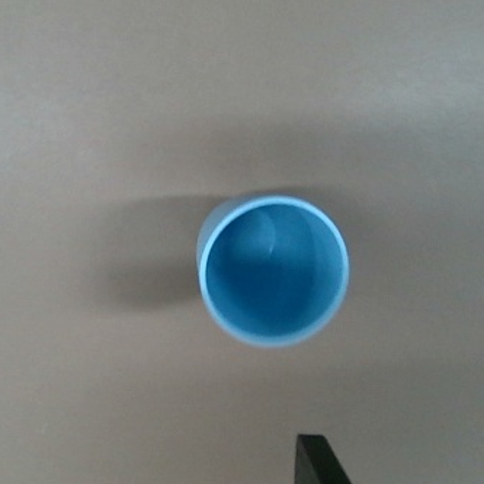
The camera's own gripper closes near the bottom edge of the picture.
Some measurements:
For the gripper to line up with the blue cup at (273, 269), what vertical move in the gripper frame is needed?
[A] down 33 millimeters
[B] up 33 millimeters
B

Should the TCP slide left or right to align with the blue cup at (273, 269)?
[A] right
[B] left
A

If the end effector travels 90 millimeters straight along where it's pointed, does it stop short of the blue cup at (273, 269)?
[A] No
[B] Yes
B

